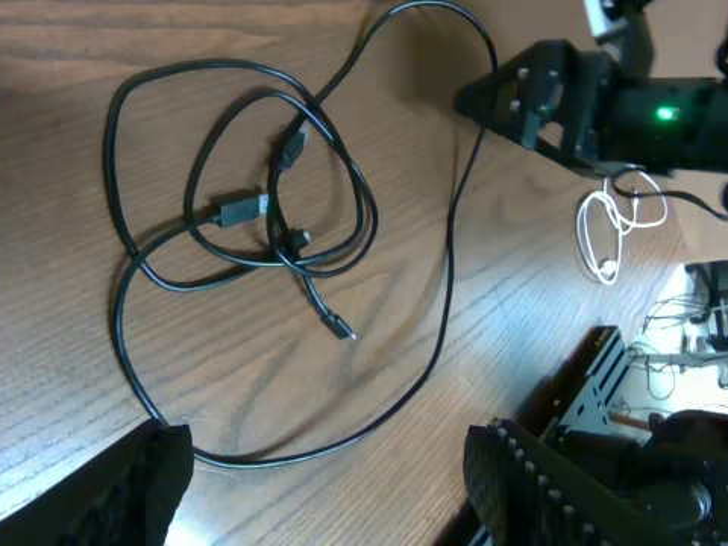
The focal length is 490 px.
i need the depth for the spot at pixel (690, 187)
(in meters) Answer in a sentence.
The distance between the lens and the spot at pixel (690, 187) is 0.793 m.
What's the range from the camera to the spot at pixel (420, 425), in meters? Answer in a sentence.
The depth at the spot at pixel (420, 425) is 0.383 m.
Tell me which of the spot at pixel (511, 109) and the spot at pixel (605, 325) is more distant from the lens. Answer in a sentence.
Comparing the spot at pixel (605, 325) and the spot at pixel (511, 109), the more distant object is the spot at pixel (605, 325).
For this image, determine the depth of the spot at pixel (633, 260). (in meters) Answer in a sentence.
From the lens, the spot at pixel (633, 260) is about 0.684 m away.
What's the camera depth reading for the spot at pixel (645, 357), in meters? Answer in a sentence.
Relative to the camera, the spot at pixel (645, 357) sits at a depth of 2.708 m.
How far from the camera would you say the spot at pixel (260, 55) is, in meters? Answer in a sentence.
The range from the camera to the spot at pixel (260, 55) is 0.316 m.
